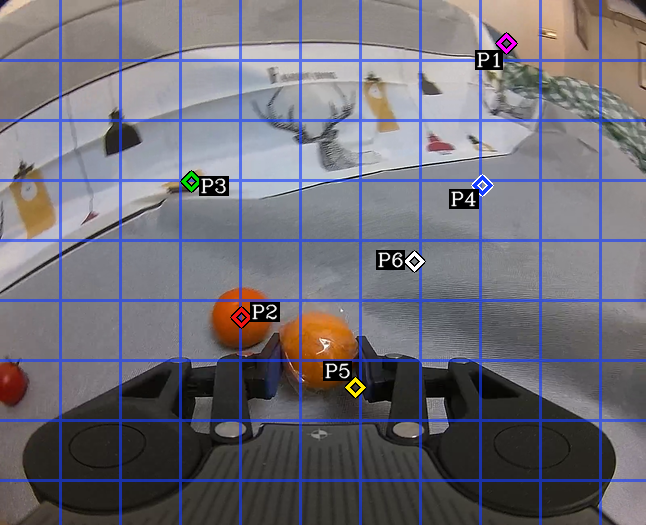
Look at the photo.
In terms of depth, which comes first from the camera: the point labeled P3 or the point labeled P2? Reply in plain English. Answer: The point labeled P3 and the point labeled P2 differ in depth, and the closer of them is the point labeled P2.
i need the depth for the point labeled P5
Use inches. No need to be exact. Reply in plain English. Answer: The z-distance from the camera to the point labeled P5 is 6 inches.
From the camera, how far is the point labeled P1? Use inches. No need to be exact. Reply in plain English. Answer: The point labeled P1 lies at roughly 26 inches from the camera.
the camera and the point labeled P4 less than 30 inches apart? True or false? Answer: true
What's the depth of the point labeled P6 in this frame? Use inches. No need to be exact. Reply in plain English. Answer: Looking through the camera, the point labeled P6 is about 8 inches away.
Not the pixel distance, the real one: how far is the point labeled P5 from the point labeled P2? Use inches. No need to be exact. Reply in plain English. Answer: The distance of the point labeled P5 from the point labeled P2 is about 3 inches.
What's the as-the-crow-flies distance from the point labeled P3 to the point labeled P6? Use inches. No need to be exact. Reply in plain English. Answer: The distance from the point labeled P3 to the point labeled P6 is 10 inches.
